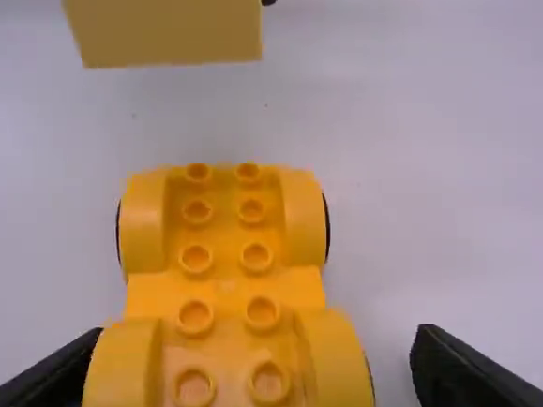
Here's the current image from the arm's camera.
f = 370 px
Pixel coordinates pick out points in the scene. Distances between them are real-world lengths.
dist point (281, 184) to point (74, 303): 0.07m.
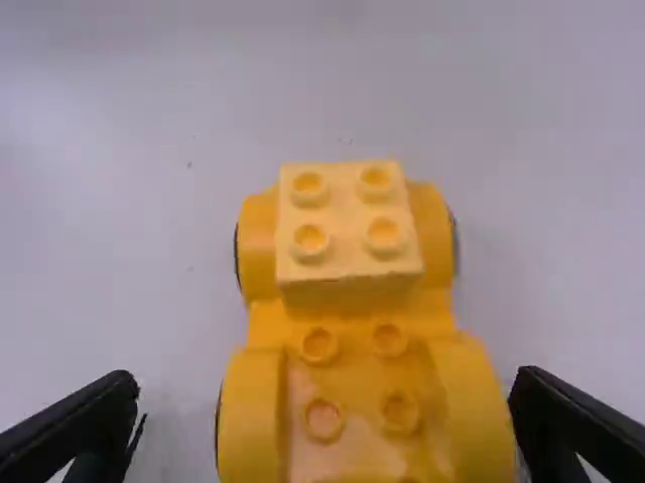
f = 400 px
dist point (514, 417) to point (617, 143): 0.13m.
